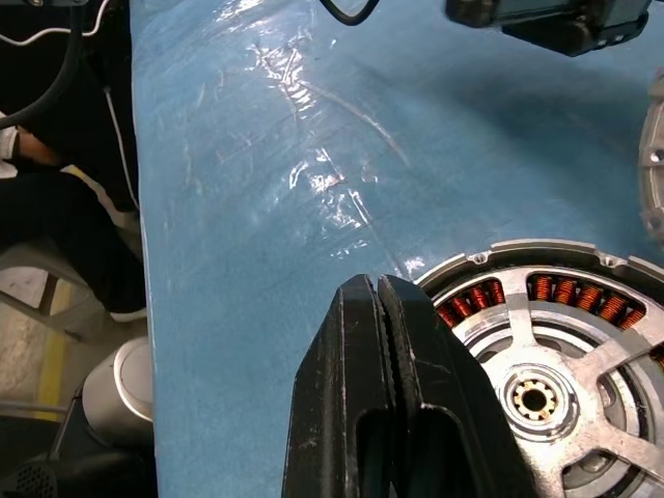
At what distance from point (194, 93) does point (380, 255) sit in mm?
274

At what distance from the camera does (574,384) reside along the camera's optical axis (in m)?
0.11

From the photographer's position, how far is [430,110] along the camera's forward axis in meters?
0.23

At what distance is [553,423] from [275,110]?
10.49 inches

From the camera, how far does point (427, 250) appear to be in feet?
0.61

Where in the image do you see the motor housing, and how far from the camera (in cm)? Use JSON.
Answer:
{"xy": [581, 343], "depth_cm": 11.5}

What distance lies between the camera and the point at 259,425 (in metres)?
0.17

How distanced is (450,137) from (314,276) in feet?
0.34

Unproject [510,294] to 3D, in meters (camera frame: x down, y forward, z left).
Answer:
(0.014, 0.129, -0.058)

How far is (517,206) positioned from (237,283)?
14.5cm

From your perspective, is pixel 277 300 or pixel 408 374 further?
pixel 277 300

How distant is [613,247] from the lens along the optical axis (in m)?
0.15

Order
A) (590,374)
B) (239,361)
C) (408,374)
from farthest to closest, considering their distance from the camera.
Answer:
1. (239,361)
2. (590,374)
3. (408,374)

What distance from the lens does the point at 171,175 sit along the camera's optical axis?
31.6 centimetres

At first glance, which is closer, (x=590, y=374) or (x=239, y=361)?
(x=590, y=374)

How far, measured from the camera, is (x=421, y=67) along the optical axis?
0.26m

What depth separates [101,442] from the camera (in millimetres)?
313

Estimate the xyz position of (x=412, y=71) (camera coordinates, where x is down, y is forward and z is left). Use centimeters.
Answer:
(-11.6, 26.1, -5.5)
